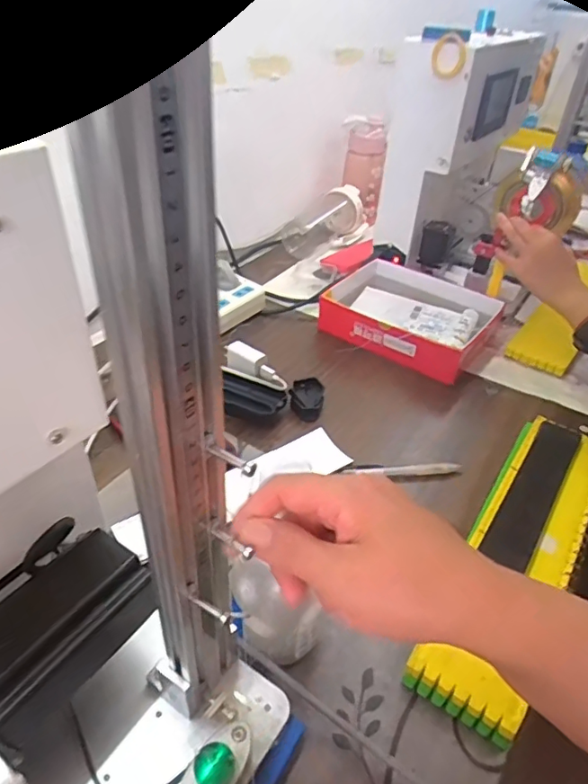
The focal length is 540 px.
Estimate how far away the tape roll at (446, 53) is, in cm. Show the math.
Opposite edges: (448, 33), (448, 80)
True span ≈ 6.2 cm
Apparent span = 80 − 33 = 47 px
Depth = focal length × true span ÷ apparent span = 540 × 6.2 ÷ 47 = 71.2 cm
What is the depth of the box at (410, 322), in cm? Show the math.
Opposite edges: (330, 287), (485, 347)
True span ≈ 24.0 cm
Apparent span = √((485 − 330)² + (347 − 287)²) = 166 px
Depth = focal length × true span ÷ apparent span = 540 × 24.0 ÷ 166 = 78.1 cm
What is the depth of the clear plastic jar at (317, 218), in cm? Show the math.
Opposite edges: (282, 243), (361, 201)
True span ≈ 16.9 cm
Apparent span = √((361 − 282)² + (243 − 201)²) = 89 px
Depth = focal length × true span ÷ apparent span = 540 × 16.9 ÷ 89 = 102.5 cm
